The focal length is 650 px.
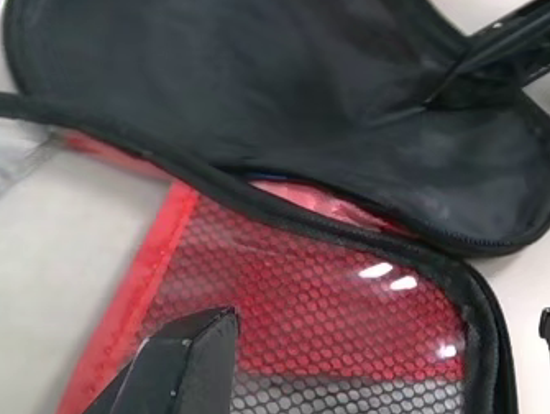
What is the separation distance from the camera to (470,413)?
18.2 cm

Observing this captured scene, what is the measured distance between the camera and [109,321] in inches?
8.15

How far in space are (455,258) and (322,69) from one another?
0.112m

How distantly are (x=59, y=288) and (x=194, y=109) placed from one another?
0.310ft

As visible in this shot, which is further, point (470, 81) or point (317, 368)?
point (470, 81)

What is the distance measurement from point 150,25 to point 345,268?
0.150m

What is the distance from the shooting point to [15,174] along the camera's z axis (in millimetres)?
261

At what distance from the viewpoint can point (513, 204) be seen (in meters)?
0.244

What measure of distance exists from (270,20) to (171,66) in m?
0.053

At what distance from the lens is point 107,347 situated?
0.199 m

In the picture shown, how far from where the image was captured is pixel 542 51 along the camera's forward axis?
0.260 meters

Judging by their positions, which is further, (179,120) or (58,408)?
(179,120)

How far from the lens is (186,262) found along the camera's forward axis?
219 millimetres

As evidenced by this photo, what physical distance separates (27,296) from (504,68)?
0.202 metres

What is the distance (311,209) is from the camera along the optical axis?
0.233 metres

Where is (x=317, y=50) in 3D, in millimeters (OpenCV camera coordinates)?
(20, -70, 300)

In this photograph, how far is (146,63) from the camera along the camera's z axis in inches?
11.36

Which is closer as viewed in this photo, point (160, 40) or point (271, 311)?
point (271, 311)

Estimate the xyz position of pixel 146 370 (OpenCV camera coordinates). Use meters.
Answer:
(-0.014, 0.019, 0.074)

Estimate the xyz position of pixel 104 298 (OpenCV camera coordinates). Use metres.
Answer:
(-0.056, 0.031, 0.218)

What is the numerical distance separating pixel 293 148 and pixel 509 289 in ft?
0.329
